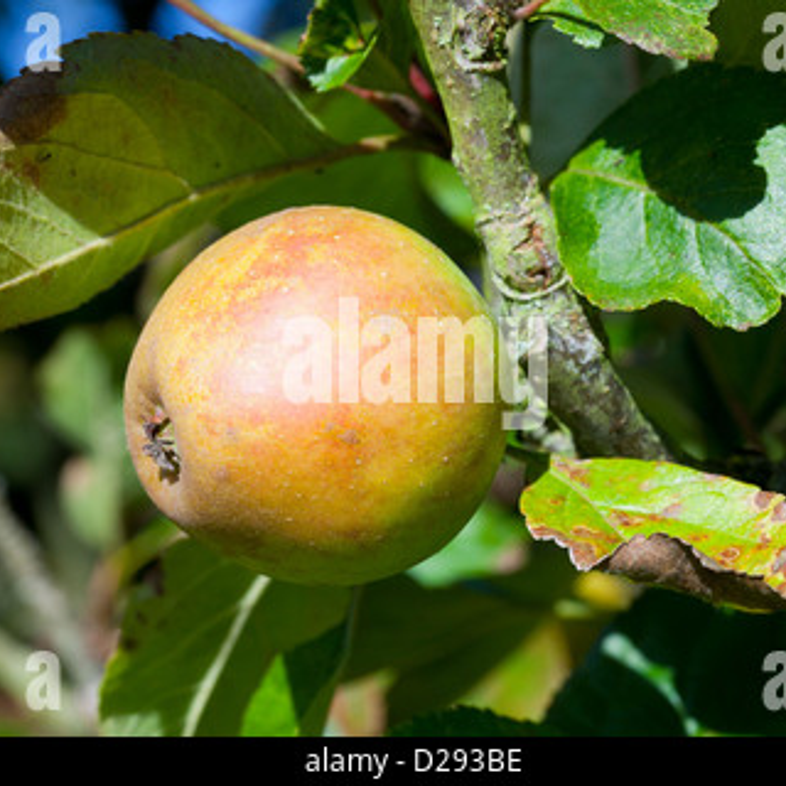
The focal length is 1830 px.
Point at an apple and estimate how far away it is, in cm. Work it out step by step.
Position in the image: (318, 399)
Endpoints: (126, 404), (499, 394)
Apparent size = sqrt((499 - 126)^2 + (404 - 394)^2) = 373 px
Real size ≈ 5.9 cm
Distance from the camera = focal length * real size / apparent size = 1830 * 5.9 / 373 = 28.9 cm
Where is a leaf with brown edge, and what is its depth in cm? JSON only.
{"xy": [89, 180], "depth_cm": 32.0}
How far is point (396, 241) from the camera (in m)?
0.303
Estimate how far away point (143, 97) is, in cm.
32.1
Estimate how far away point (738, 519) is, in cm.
29.0
